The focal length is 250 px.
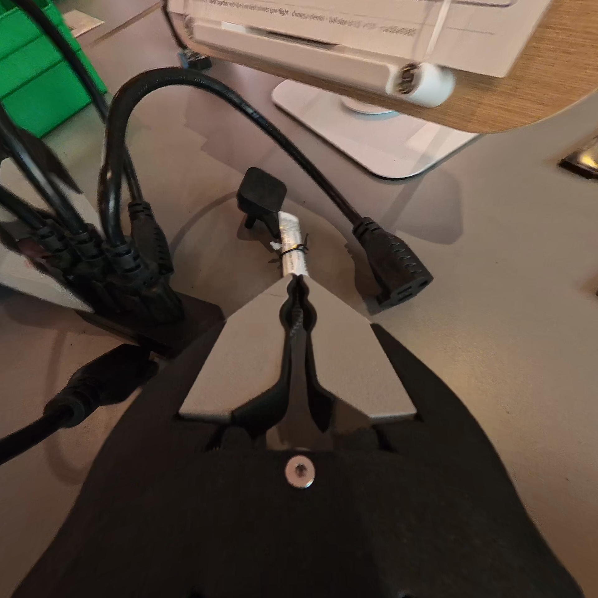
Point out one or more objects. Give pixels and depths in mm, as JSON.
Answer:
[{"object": "strip", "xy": [181, 320], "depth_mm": 161}, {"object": "flat black plug", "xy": [262, 194], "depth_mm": 188}]

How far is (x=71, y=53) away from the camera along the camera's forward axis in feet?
0.543

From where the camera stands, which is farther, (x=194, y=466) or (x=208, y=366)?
(x=208, y=366)

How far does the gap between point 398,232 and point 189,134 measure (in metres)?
0.283

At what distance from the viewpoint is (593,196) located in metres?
0.178

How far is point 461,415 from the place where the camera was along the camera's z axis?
6.5 centimetres

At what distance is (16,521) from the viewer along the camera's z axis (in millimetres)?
153

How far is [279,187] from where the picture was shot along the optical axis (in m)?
0.197

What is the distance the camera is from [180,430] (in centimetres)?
6.1

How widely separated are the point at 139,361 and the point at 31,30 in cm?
46.0

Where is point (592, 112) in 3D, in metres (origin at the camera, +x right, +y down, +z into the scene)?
(0.246, -0.157, 0.211)

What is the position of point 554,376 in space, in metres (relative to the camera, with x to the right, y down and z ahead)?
(0.140, 0.042, 0.137)

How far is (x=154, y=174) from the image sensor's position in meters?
0.283

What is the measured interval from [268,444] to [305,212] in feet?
0.588

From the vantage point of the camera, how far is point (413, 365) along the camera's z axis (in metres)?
0.079

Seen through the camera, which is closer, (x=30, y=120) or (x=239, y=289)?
(x=239, y=289)

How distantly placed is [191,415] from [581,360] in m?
0.198

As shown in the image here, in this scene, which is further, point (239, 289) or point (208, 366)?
point (239, 289)
